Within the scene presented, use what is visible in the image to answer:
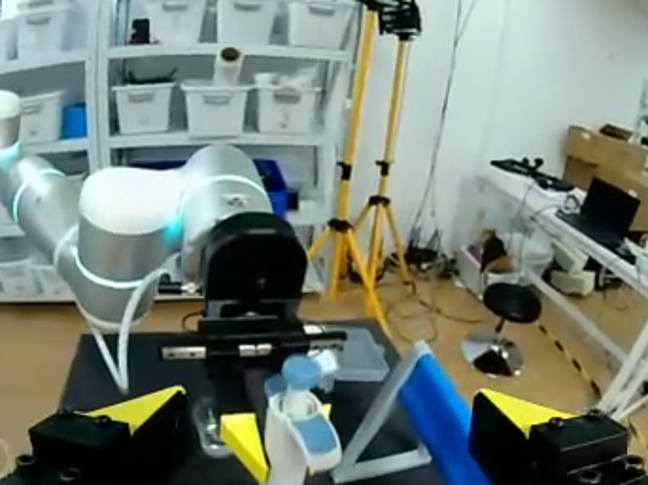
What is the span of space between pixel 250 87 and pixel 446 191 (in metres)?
1.695

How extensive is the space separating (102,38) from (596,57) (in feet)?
11.689

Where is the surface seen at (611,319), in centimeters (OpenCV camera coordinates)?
(211.6, 55.5, 234.6)

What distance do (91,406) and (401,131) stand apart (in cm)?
233.4

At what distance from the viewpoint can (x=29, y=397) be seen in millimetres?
1342

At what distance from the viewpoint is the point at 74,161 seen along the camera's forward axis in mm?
1952

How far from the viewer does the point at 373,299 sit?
208.8 cm

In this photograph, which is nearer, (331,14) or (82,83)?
(331,14)

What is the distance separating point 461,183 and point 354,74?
138.6 cm

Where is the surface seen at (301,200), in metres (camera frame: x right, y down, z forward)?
(-0.130, -0.239, 2.278)

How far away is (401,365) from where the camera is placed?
17.74 inches

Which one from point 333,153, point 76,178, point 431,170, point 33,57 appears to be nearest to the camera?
point 33,57

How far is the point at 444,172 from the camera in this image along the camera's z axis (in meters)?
2.709

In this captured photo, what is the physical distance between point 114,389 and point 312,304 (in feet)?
5.414

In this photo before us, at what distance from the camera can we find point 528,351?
6.582 ft

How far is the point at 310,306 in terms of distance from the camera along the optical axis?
2.242 metres

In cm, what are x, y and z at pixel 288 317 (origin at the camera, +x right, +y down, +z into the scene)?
(-2.6, 5.4, 28.3)

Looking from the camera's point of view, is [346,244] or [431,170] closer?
[346,244]

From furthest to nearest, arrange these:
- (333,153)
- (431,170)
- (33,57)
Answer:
(431,170)
(333,153)
(33,57)

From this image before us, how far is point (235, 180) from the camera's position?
1.276ft

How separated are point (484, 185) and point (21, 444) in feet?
9.927

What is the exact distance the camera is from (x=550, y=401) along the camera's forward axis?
1652 mm

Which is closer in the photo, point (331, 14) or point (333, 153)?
point (331, 14)
